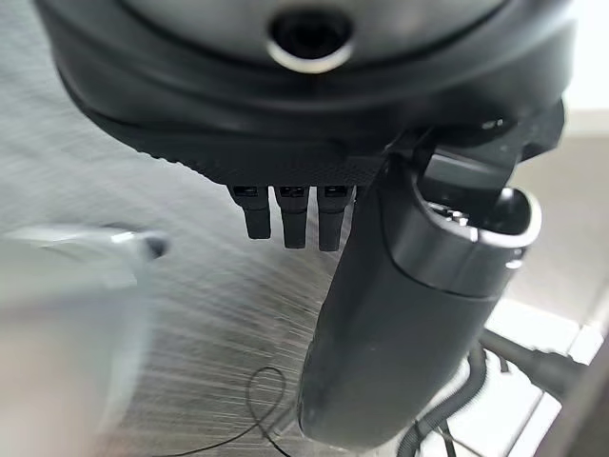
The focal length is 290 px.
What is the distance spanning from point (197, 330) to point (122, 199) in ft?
1.120

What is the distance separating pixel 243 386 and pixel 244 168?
0.874 m

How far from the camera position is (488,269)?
6.0 centimetres

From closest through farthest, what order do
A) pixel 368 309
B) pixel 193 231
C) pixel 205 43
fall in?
1. pixel 205 43
2. pixel 368 309
3. pixel 193 231

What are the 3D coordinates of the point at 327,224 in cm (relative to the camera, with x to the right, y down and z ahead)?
(0.6, -0.9, 17.5)

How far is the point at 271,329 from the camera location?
0.821 metres

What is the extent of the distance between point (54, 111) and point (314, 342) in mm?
612

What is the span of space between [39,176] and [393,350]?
63.6 cm

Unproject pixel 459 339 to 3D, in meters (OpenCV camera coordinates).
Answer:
(0.034, 0.024, 0.069)

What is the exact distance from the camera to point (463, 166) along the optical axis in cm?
6.1

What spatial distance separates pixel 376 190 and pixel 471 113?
24mm

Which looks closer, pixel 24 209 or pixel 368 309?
pixel 368 309

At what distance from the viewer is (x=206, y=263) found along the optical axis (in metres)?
0.661

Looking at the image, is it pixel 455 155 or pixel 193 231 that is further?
pixel 193 231

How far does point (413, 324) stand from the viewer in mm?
69

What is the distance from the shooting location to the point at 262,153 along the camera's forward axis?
0.075 m

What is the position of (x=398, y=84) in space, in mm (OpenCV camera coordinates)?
(14, -27, 51)

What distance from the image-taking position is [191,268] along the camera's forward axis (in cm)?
64.5

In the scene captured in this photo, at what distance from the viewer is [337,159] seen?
7.4cm

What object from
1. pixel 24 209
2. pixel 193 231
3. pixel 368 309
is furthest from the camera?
pixel 193 231

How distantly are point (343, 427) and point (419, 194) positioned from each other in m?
0.076

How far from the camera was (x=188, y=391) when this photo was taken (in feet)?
2.376

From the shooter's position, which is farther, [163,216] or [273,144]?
[163,216]
